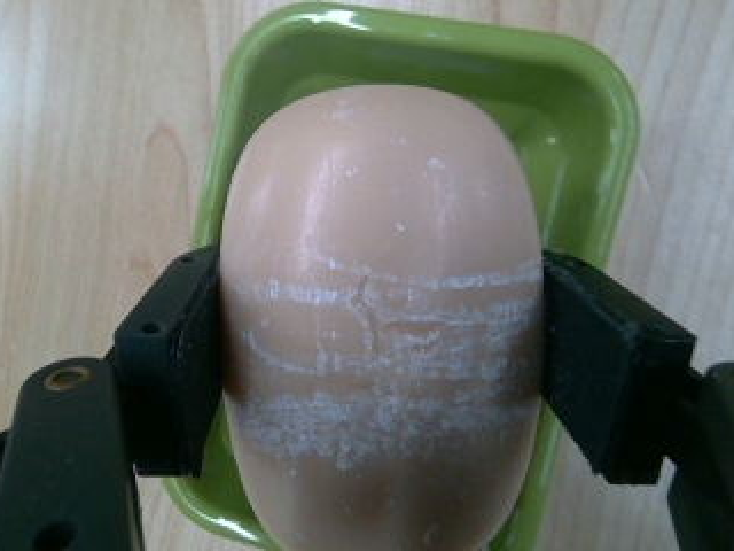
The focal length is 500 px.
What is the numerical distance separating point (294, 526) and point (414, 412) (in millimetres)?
28

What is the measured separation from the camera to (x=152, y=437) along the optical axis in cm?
6.6

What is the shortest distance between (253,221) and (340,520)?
4.6 cm

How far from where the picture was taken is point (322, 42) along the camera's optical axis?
0.367 ft

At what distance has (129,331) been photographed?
63mm

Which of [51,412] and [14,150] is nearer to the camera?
[51,412]

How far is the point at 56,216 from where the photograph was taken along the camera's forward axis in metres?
0.15

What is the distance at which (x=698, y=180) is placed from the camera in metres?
0.14

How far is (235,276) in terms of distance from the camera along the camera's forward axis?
0.244 feet

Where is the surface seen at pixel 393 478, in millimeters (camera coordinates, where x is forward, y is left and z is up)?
(73, -4, -29)

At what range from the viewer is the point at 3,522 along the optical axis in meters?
0.04

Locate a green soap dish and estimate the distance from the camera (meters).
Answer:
(597, 113), 0.109 meters

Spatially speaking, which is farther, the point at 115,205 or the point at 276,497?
the point at 115,205

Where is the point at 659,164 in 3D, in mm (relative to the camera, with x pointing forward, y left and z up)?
(137, -77, 29)

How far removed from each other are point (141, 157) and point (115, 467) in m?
0.12

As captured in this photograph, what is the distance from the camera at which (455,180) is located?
0.07 metres

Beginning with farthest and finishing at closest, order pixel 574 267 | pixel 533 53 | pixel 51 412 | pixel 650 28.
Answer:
pixel 650 28
pixel 533 53
pixel 574 267
pixel 51 412

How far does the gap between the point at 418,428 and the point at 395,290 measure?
0.02 meters
